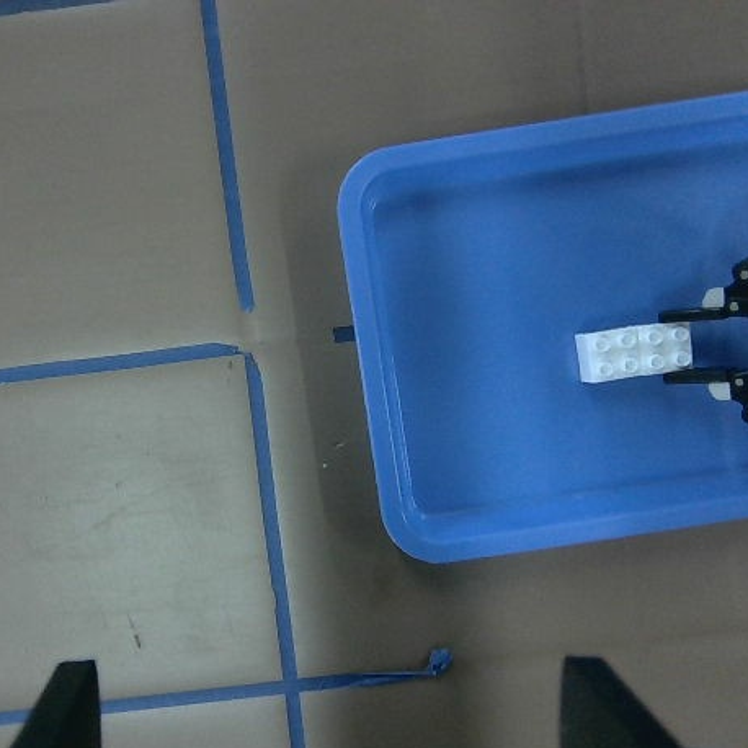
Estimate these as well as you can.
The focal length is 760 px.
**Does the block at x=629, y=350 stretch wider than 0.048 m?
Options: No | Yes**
No

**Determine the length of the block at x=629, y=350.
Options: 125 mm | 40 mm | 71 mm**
71 mm

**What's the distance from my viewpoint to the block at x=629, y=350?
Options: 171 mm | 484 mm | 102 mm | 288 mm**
484 mm

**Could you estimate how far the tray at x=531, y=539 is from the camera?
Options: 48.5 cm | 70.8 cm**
48.5 cm

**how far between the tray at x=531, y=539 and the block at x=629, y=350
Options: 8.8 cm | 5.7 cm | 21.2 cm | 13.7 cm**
13.7 cm

